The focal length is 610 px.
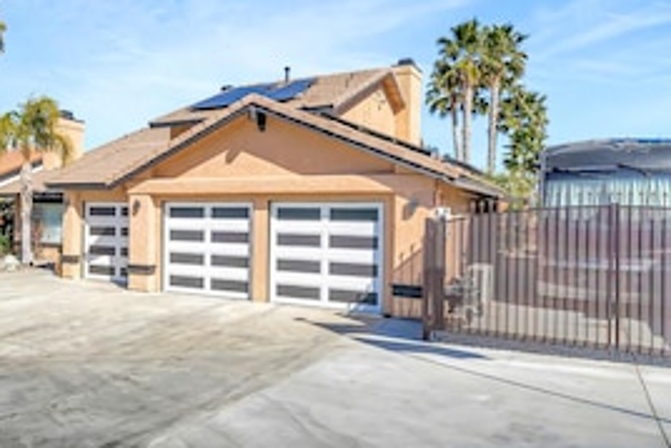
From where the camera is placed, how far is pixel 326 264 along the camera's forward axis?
13731 millimetres

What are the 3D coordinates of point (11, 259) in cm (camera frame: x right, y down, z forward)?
(-1177, 127, 2064)

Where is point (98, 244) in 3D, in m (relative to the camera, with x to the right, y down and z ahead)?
(-7.38, 0.62, 18.02)

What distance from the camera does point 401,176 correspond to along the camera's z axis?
12.9 m

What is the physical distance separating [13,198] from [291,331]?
58.8 ft

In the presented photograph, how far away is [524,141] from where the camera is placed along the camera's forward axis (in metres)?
39.7

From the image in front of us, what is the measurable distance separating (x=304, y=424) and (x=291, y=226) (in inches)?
319

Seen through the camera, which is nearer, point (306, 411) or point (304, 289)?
point (306, 411)

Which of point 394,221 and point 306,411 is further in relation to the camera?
point 394,221

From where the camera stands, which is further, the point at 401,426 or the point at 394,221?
the point at 394,221

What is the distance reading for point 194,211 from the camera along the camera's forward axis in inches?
599

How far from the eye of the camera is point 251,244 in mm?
14293

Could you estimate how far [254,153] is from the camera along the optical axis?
1426 centimetres

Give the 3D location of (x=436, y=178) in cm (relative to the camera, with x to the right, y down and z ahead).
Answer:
(190, -89, 1265)

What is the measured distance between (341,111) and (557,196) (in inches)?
263

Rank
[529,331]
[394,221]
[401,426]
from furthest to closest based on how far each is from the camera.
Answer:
[394,221] > [529,331] > [401,426]

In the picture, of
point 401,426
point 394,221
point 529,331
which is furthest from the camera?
point 394,221

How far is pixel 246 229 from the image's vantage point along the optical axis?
14.5 meters

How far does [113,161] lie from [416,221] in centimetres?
1092

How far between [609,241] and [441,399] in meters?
4.15

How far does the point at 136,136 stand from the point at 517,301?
1547 centimetres

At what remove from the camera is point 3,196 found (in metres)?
22.3

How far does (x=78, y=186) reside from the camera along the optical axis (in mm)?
17210
